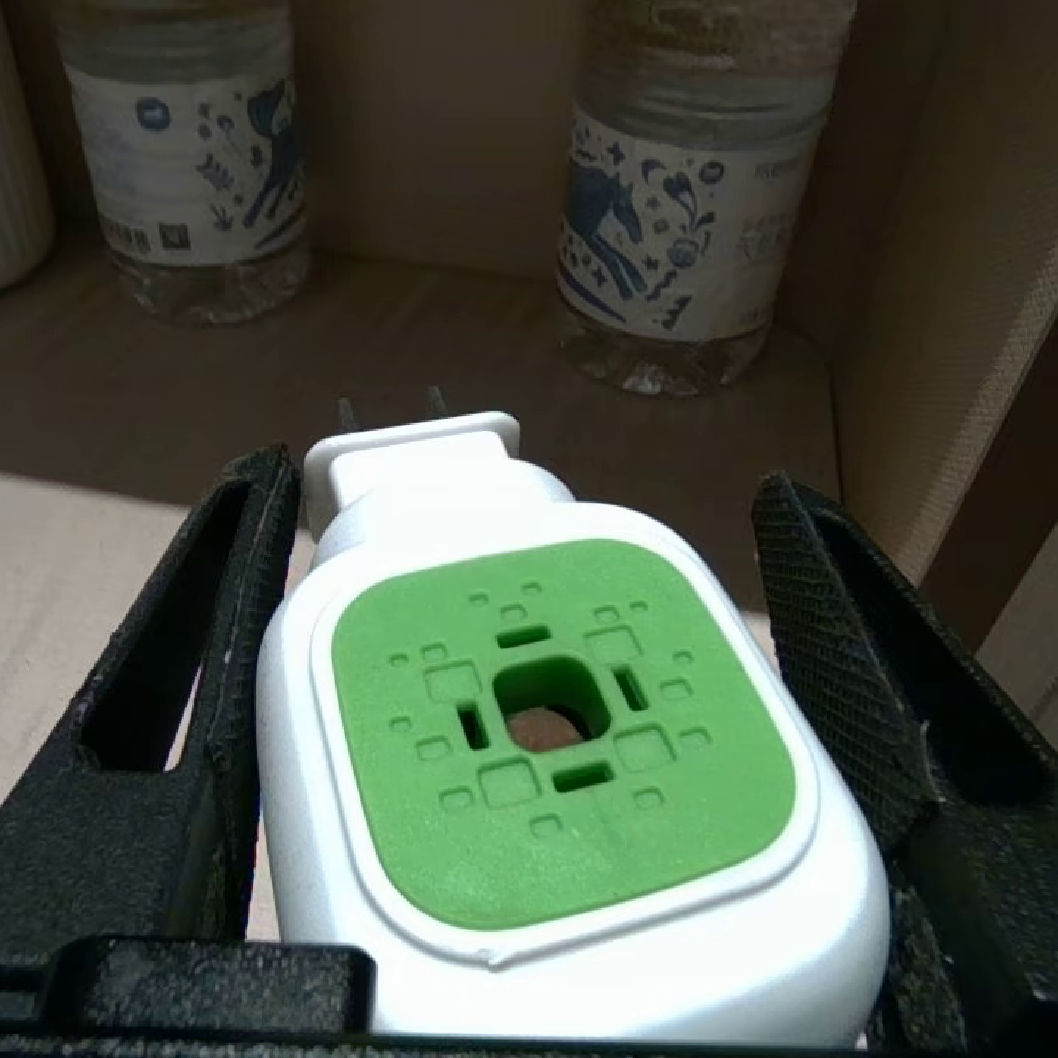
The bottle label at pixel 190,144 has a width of 6.7 cm.
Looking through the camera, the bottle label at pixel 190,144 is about 28.5 cm away.
